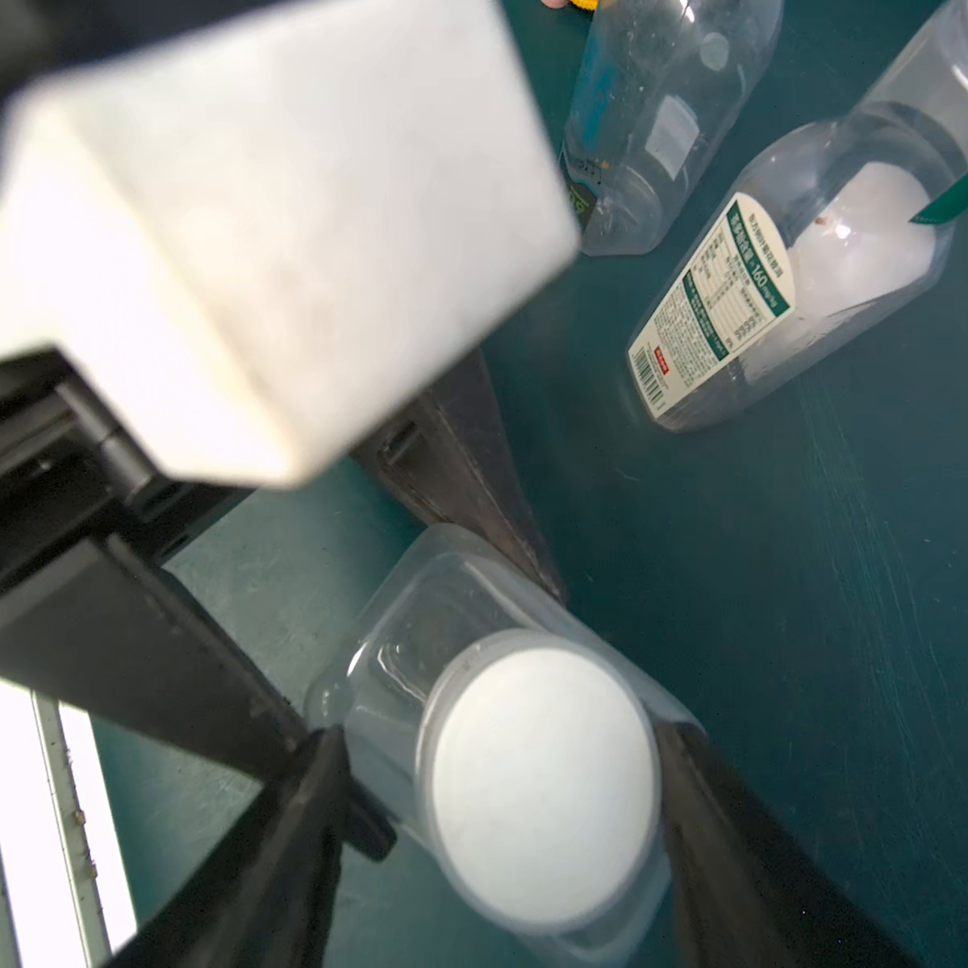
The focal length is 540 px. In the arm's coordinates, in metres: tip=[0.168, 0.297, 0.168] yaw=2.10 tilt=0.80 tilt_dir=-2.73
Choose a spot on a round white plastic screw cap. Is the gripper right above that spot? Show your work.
Round white plastic screw cap: at (540, 788)
Spot straight below the gripper: (494, 762)
Error right in the image ≈ 0.007 m
Error up in the image ≈ -0.003 m
Image right, in the arm's axes = (cos(yaw), sin(yaw)) = (cos(2.10), sin(2.10)) = (-0.505, 0.863)
Image up, in the arm's axes = (-sin(yaw), cos(yaw)) = (-0.863, -0.505)
Move = error right * image right + error up * image up = 0.007 * (-0.505, 0.863) + (-0.003) * (-0.863, -0.505) = (-0.001, 0.008) m
Target = tip + move = (0.168, 0.297) + (-0.001, 0.008) = (0.167, 0.305) m
Distance to move = sqrt((-0.001)^2 + 0.008^2) = 0.008 m
Lined up (within 0.02 m)? 0.008 < 0.02, so yes
